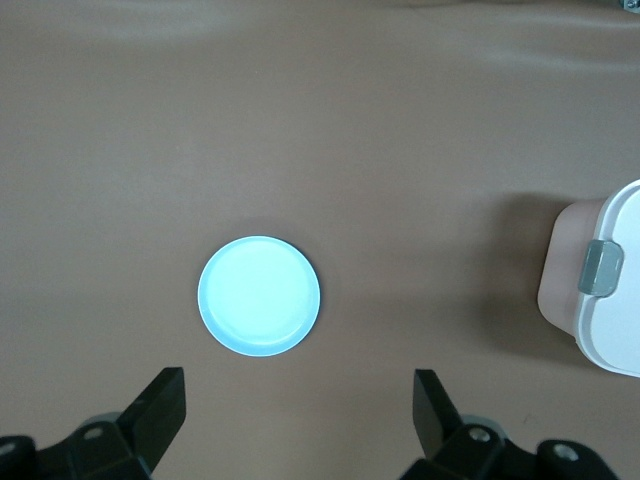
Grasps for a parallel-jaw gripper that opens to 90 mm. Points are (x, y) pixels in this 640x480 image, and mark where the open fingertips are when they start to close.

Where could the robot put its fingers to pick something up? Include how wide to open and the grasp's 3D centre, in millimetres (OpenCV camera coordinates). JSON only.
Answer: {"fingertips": [[292, 320], [311, 336]], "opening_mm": 39, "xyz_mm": [-33, 132, 606]}

